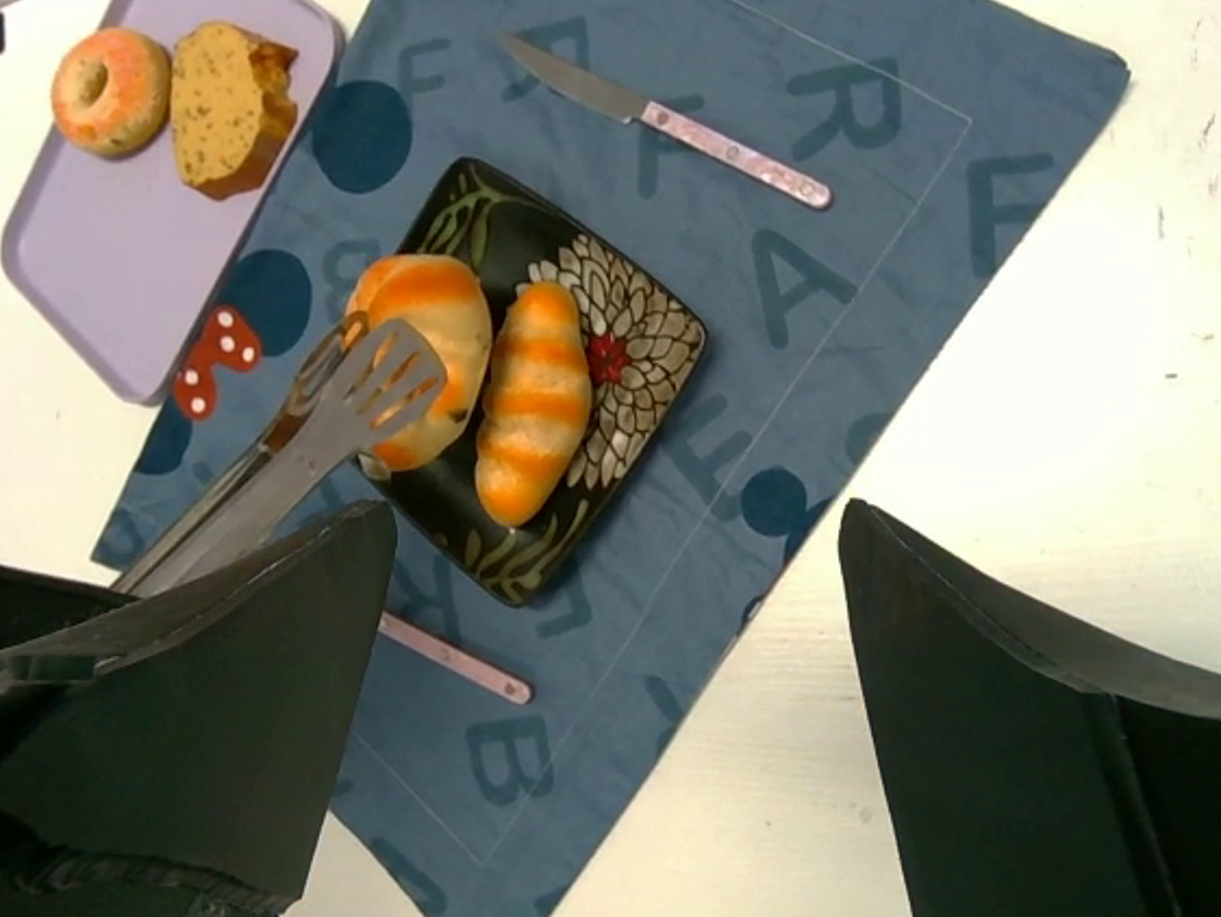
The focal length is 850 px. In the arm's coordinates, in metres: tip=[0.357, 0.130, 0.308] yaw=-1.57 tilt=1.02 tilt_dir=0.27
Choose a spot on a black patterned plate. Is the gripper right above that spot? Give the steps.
Black patterned plate: pixel (483, 220)
Going straight down, the gripper lands at: (869, 510)
Error right in the image ≈ -0.211 m
Error up in the image ≈ 0.162 m
Image right, in the arm's axes = (cos(yaw), sin(yaw)) = (cos(-1.57), sin(-1.57)) = (0.001, -1.000)
Image up, in the arm's axes = (-sin(yaw), cos(yaw)) = (1.000, 0.001)
Move = error right × image right + error up × image up = -0.211 × (0.001, -1.000) + 0.162 × (1.000, 0.001) = (0.162, 0.211) m
New position = tip + move = (0.357, 0.130) + (0.162, 0.211) = (0.519, 0.341) m
Length of the move = √(0.162² + 0.211²) = 0.266 m
Lined up (within 0.02 m)? 0.266 ≥ 0.02, so no
